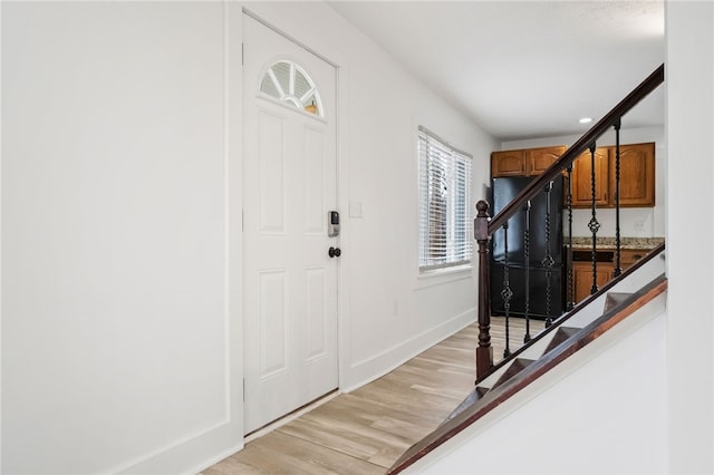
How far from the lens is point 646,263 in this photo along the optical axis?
7.88ft

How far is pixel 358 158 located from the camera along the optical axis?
318 cm

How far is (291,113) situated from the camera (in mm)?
2572

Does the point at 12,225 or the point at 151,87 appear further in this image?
the point at 151,87

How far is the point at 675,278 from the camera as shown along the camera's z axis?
706 mm

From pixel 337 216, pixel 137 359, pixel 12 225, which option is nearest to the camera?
pixel 12 225

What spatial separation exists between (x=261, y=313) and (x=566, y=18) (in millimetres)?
2793

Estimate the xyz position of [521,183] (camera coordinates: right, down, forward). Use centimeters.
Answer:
(215, -71, 563)

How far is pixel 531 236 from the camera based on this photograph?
5508 mm

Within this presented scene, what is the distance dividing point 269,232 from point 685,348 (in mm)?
2002

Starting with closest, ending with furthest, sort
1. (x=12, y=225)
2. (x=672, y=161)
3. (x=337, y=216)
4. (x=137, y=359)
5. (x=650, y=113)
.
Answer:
1. (x=672, y=161)
2. (x=12, y=225)
3. (x=137, y=359)
4. (x=337, y=216)
5. (x=650, y=113)

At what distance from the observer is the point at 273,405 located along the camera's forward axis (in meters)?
2.43

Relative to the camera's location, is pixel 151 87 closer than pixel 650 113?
Yes

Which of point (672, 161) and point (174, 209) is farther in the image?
point (174, 209)

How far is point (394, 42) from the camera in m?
3.37

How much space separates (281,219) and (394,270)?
142 cm

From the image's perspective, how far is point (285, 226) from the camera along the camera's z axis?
2521mm

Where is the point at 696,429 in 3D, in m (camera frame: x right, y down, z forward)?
(0.55, 0.31, 0.70)

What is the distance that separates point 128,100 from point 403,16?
1.99 meters

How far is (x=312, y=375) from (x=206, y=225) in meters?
1.25

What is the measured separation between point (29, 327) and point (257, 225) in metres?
1.12

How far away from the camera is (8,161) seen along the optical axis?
137cm

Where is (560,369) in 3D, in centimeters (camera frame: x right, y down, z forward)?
(37, 24, 79)
